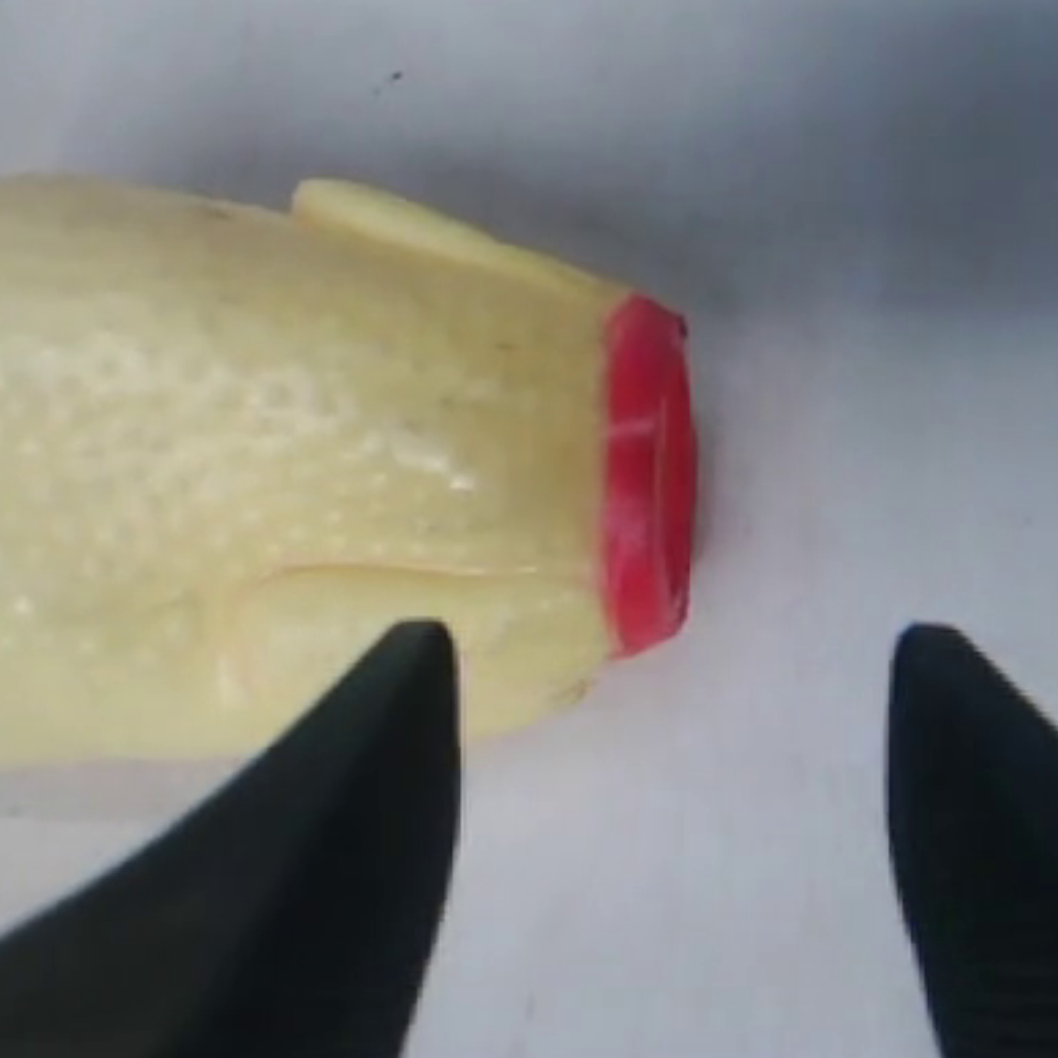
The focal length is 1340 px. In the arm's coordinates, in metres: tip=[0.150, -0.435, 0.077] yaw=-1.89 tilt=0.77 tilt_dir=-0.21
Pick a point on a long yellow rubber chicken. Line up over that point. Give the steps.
Long yellow rubber chicken: pixel (143, 445)
Going straight down, the gripper lands at: (736, 809)
Gap right in the image: about -0.071 m
Gap up in the image: about 0.040 m
Image right, in the arm's axes = (cos(yaw), sin(yaw)) = (cos(-1.89), sin(-1.89)) = (-0.314, -0.949)
Image up, in the arm's axes = (-sin(yaw), cos(yaw)) = (0.949, -0.314)
Move = gap right * image right + gap up * image up = -0.071 * (-0.314, -0.949) + 0.040 * (0.949, -0.314) = (0.060, 0.055) m
Target = tip + move = (0.150, -0.435) + (0.060, 0.055) = (0.210, -0.380) m
Distance to move = sqrt(0.060^2 + 0.055^2) = 0.081 m
Lined up before moving (within 0.02 m)? 0.081 >= 0.02, so no
